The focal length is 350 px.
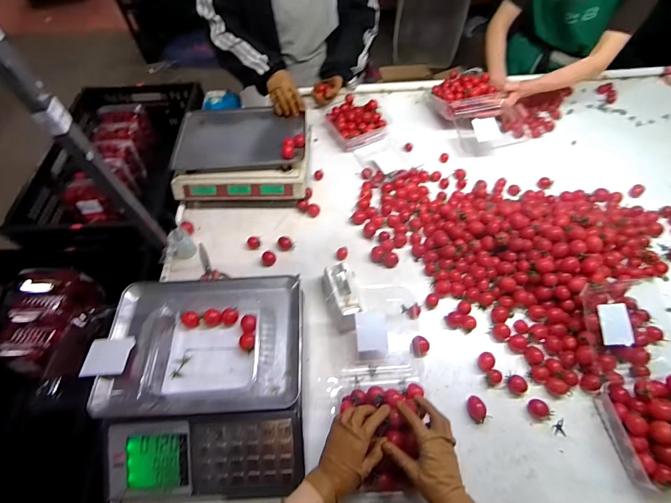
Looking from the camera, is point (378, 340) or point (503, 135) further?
point (503, 135)

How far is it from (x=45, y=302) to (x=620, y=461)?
4.038 feet

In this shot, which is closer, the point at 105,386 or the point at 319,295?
the point at 105,386

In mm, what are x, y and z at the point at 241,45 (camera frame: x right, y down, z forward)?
(-256, -559, 941)

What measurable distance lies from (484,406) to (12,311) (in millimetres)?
1044

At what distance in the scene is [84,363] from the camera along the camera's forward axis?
0.57 meters

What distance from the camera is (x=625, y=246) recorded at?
0.79 metres

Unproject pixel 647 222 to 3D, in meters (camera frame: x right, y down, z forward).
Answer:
(0.746, -0.068, 0.829)

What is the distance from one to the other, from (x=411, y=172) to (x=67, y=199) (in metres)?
0.98

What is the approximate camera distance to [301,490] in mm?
492

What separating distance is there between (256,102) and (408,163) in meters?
0.52

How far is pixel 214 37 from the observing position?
3.116ft

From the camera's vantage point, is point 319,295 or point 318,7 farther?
point 318,7

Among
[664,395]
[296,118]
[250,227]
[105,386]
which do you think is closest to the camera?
[105,386]

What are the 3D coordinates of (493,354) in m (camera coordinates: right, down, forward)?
(0.318, 0.207, 0.700)

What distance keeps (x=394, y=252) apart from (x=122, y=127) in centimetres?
100.1

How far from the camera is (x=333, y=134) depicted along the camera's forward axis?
101.7 cm

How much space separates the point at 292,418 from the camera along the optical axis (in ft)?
1.87

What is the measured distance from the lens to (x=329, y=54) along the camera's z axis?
107.6 cm

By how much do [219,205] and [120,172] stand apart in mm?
381

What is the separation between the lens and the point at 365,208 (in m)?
0.88

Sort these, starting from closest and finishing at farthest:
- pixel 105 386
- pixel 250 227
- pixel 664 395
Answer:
pixel 105 386
pixel 664 395
pixel 250 227

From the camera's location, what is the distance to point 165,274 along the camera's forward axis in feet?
2.62
